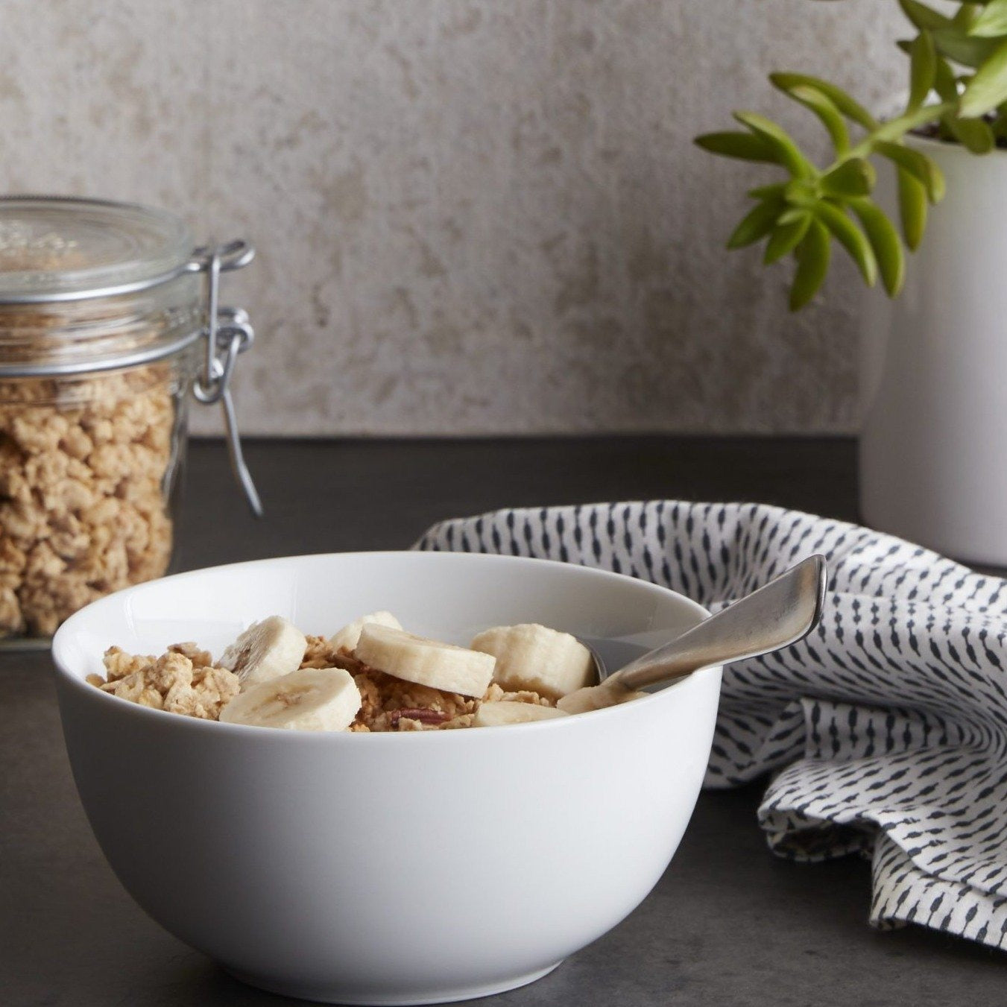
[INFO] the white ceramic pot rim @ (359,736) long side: 135 millimetres.
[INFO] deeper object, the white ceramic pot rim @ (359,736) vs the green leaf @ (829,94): The green leaf.
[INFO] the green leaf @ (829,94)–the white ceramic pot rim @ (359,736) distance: 432 millimetres.
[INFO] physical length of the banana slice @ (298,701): 31 millimetres.
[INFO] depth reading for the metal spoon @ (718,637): 519 millimetres.
